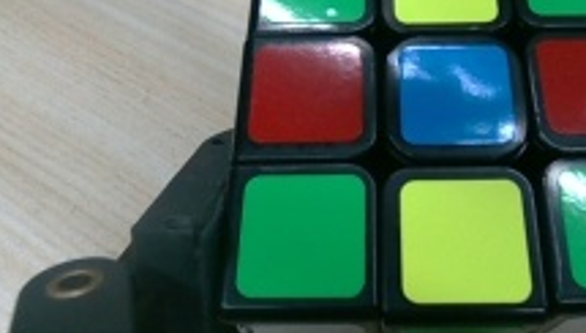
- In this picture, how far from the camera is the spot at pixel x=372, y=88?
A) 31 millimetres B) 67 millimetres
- B) 67 millimetres
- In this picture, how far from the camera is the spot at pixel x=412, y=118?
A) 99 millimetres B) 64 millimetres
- B) 64 millimetres
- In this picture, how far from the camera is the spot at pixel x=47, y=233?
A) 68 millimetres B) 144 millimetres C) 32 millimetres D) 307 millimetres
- B) 144 millimetres
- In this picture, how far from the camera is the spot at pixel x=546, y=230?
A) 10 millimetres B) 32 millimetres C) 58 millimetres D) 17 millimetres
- C) 58 millimetres
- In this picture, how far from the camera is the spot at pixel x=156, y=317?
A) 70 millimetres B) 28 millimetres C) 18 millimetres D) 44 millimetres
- A) 70 millimetres
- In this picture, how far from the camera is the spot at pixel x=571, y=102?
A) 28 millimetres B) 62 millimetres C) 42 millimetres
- B) 62 millimetres
